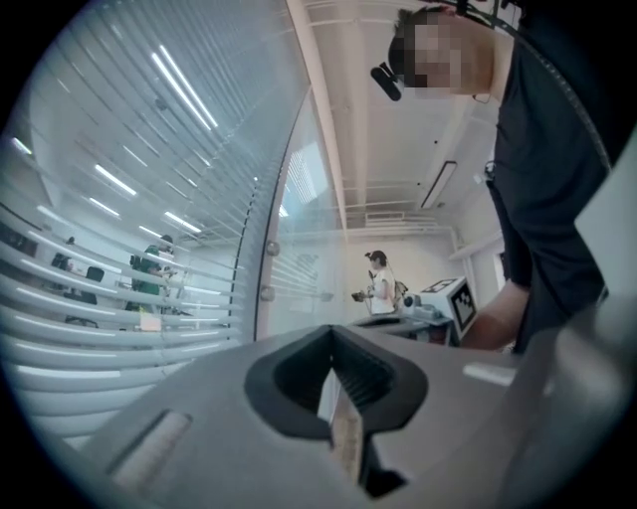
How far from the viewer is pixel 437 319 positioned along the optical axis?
0.148 meters

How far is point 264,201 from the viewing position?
337 mm

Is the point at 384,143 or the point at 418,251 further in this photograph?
the point at 418,251

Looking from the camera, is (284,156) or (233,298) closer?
(233,298)

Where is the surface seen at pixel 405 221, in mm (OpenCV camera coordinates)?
(2099, -770, 3505)

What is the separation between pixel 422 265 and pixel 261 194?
411.8 cm

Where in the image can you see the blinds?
[91, 299]

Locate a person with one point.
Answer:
[378,283]

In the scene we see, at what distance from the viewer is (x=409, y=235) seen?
3696 mm

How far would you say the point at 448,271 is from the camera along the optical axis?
324.1cm

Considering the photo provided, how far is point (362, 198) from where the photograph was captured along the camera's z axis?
11.630 ft

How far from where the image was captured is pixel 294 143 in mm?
504

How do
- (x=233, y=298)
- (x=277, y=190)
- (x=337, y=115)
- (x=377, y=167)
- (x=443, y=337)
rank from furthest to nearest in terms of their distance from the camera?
1. (x=377, y=167)
2. (x=337, y=115)
3. (x=277, y=190)
4. (x=233, y=298)
5. (x=443, y=337)

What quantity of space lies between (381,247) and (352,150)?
2.378 metres

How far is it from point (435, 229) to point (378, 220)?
1.530 metres

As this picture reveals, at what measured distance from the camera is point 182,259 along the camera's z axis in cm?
15.8

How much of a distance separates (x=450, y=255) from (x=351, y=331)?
15.030 feet

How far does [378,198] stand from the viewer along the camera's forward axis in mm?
3553

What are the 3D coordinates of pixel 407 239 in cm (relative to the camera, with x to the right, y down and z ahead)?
(225.3, -32.9, 369.1)
